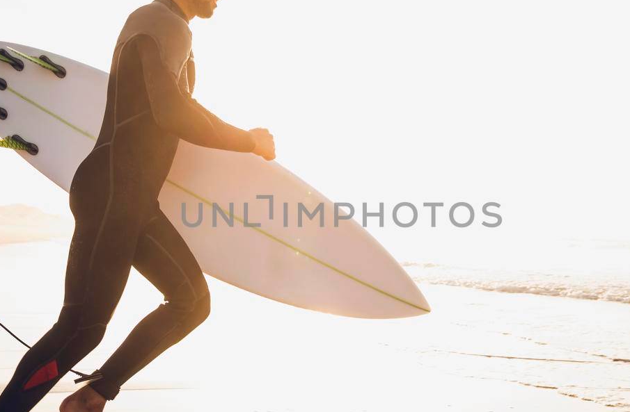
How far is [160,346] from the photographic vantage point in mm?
2275

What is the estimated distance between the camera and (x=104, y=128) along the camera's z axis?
225 centimetres

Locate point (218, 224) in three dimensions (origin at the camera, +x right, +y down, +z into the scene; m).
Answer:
(-0.38, 0.07, 2.99)

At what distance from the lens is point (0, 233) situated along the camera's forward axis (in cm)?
2949

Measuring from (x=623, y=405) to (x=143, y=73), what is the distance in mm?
2561

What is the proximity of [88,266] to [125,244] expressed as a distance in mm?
119

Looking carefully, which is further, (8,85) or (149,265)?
(8,85)

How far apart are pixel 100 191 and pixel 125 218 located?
11 centimetres

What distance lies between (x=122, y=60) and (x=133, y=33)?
86 millimetres

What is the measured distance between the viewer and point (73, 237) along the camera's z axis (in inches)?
86.0

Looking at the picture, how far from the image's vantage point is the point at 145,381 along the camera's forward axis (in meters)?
3.55

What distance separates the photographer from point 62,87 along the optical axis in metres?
3.21

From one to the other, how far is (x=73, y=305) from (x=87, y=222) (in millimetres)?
235

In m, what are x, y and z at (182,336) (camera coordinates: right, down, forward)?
(-0.41, 0.41, 2.33)

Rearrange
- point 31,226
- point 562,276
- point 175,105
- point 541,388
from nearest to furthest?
point 175,105
point 541,388
point 562,276
point 31,226

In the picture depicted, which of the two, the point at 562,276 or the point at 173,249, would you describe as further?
the point at 562,276

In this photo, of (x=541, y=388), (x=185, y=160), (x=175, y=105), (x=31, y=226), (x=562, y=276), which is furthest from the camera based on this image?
(x=31, y=226)

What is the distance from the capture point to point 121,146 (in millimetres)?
2181

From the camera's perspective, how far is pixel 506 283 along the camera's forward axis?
10.5 meters

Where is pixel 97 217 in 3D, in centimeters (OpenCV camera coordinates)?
(-62, 3, 213)

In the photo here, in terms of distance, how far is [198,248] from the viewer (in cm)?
296

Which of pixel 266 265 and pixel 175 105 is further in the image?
pixel 266 265

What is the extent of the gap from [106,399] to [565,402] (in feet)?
6.94
